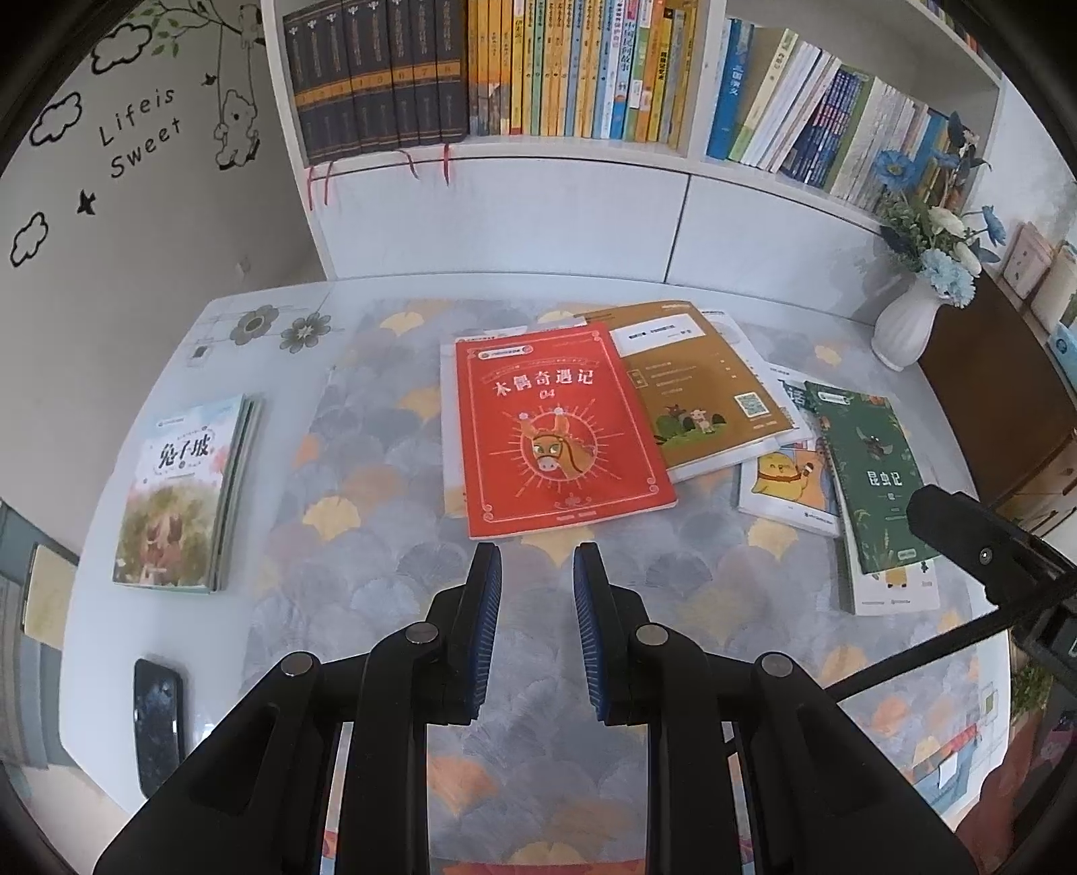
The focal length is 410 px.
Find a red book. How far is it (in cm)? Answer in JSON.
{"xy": [559, 441], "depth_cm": 34.9}
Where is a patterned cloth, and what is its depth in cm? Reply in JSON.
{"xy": [536, 785], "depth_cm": 21.2}
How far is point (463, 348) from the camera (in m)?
0.419
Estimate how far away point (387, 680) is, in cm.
6.1
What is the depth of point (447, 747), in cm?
22.6
